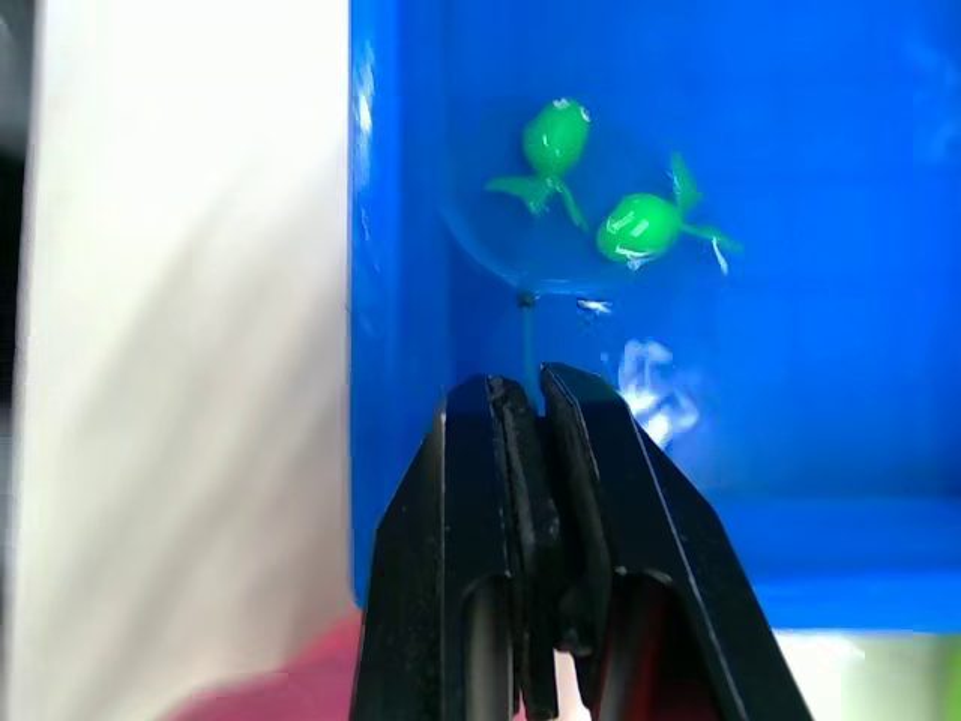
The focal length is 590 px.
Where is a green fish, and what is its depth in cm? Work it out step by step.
Location: (556, 135)
Endpoints: (533, 214), (586, 113)
Apparent size = sqrt((586 - 533)**2 + (214 - 113)**2) = 114 px
Real size ~ 3.2 cm
Distance = focal length * real size / apparent size = 590 * 3.2 / 114 = 16.6 cm
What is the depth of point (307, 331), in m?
0.22
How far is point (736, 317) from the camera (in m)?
0.18
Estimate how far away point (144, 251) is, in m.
0.23
